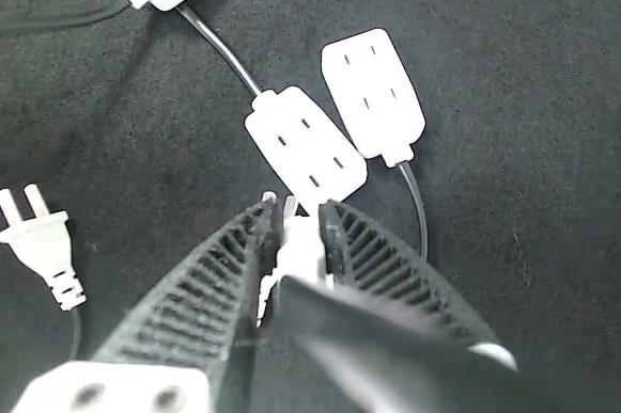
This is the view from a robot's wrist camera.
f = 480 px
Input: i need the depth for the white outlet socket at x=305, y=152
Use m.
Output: It's roughly 0.185m from the lens.
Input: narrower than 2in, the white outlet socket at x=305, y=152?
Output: yes
